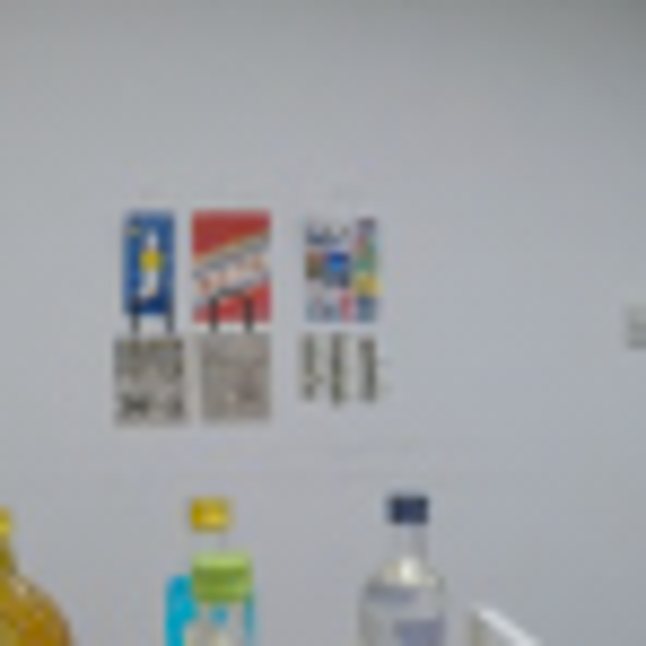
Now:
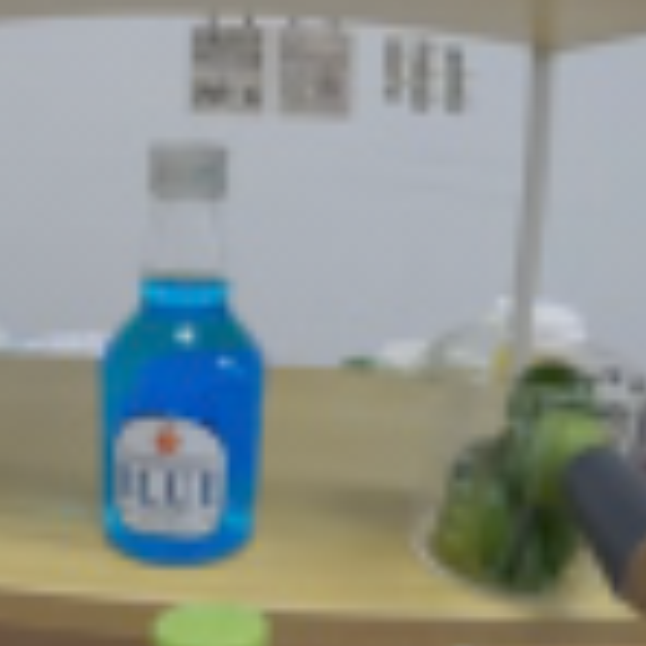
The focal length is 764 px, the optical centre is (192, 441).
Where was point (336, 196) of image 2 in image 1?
[261, 496]
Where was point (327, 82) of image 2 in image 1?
[247, 387]
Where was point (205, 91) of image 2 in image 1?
[130, 405]
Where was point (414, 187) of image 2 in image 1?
[335, 480]
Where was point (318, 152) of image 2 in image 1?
[242, 456]
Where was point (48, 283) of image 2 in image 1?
out of view
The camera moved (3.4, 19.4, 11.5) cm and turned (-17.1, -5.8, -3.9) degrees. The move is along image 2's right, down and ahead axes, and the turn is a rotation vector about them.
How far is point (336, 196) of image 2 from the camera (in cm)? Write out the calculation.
Match in image 1: (261, 496)
Lens distortion: too large to triangulate
Estimated depth ≈ 186.5 cm
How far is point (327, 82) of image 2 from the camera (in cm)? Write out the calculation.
Match in image 1: (247, 387)
Lens distortion: too large to triangulate
Estimated depth ≈ 175.7 cm
